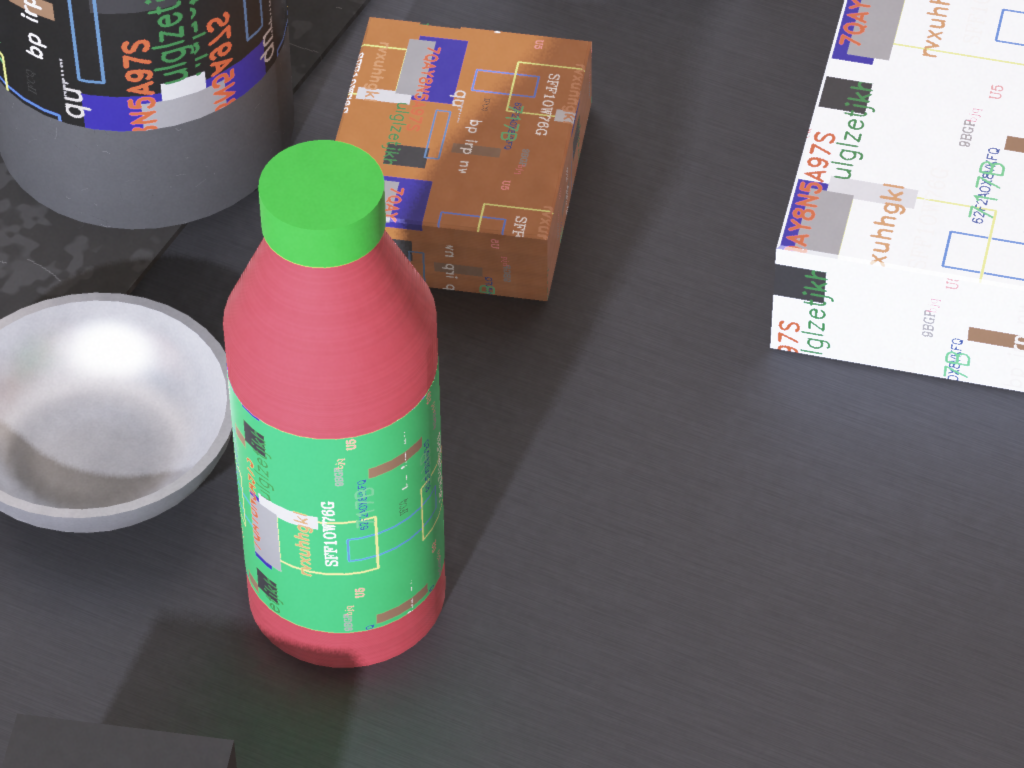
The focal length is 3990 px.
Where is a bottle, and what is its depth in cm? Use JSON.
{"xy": [336, 417], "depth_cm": 97.6}
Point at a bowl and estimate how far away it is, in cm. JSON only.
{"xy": [107, 411], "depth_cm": 110.2}
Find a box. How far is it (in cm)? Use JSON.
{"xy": [472, 148], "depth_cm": 114.0}
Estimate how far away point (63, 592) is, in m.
1.069
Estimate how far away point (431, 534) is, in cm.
103.2
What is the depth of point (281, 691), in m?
1.046
